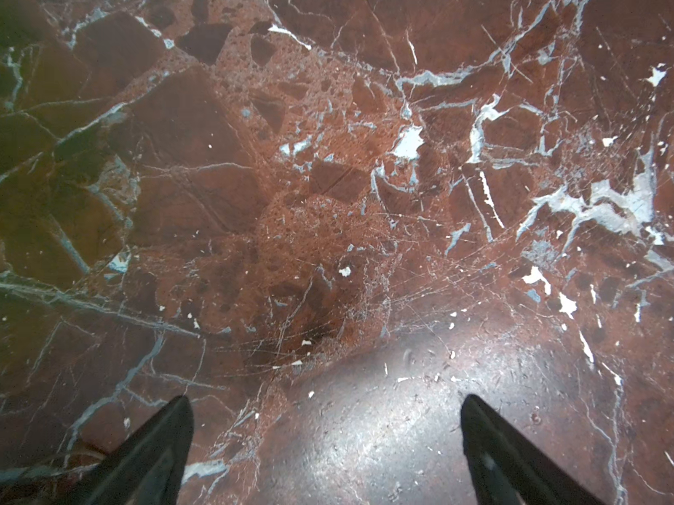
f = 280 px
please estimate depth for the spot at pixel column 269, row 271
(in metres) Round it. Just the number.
0.16
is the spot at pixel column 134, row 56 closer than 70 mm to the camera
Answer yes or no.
no
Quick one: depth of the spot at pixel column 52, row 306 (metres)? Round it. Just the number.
0.15
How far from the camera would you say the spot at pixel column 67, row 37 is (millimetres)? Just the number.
156
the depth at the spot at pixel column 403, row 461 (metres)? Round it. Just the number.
0.16
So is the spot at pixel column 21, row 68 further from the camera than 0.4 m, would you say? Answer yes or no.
no
